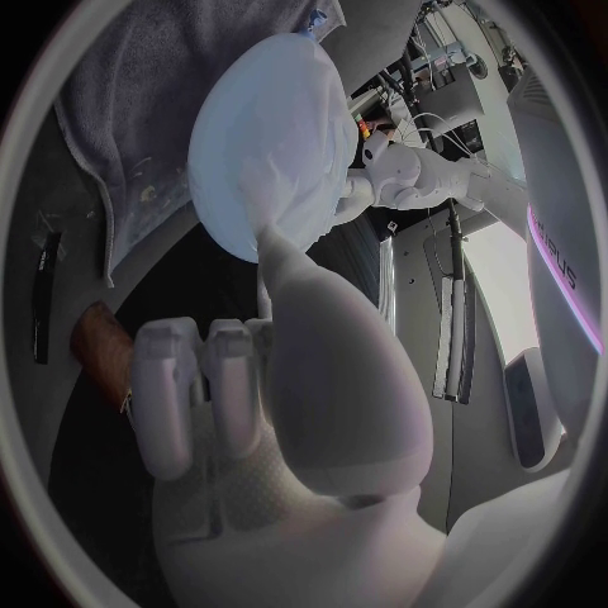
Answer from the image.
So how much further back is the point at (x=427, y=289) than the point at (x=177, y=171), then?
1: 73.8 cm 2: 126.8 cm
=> 2
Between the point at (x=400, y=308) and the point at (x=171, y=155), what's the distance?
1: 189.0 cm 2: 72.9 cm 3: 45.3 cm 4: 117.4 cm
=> 1
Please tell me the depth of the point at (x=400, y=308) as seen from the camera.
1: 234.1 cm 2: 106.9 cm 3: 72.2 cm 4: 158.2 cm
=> 4
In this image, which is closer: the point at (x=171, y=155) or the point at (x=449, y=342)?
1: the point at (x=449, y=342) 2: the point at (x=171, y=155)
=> 2
